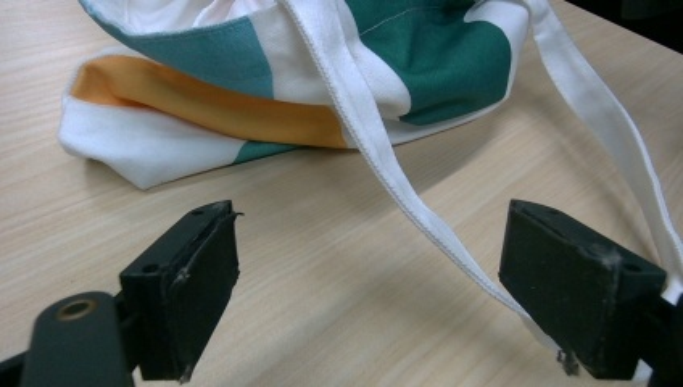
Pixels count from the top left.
Operator: Nearer to camera: point [216, 102], or the white strap at [403, 186]?
Robot: The white strap at [403, 186].
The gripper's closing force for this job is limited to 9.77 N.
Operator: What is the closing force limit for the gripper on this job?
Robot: The closing force limit is 9.77 N.
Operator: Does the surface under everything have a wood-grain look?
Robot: Yes, the surface has a light wood-grain look.
Operator: does the camera sit more than 70 millimetres from point [376, 352]
(Y/N)
Robot: Y.
Operator: What depth does the camera see point [440, 21] at? Roughly is fine. Write numbers in words.
Robot: Two hundred fifteen millimetres.
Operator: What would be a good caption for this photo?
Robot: A robot gripper reaches toward a colorful fabric item with white straps on a wooden-looking table.
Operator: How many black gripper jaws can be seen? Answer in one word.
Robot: Two
Operator: From the camera, how far is point [401, 176]? Roughly is fine. Write numbers in words.
Robot: One hundred thirty-seven millimetres.
